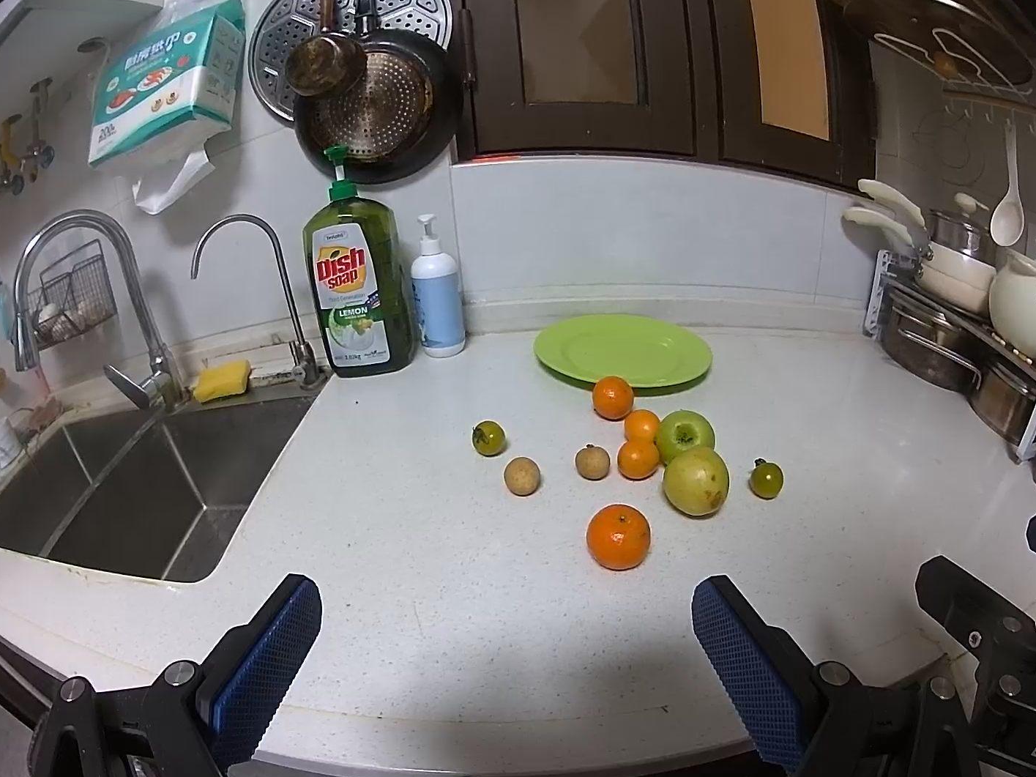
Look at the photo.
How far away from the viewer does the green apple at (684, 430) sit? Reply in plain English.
I'd estimate 33.7 centimeters.

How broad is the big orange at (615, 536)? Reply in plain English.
Best guess: 4.1 centimeters.

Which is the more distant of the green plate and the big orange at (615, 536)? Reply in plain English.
It would be the green plate.

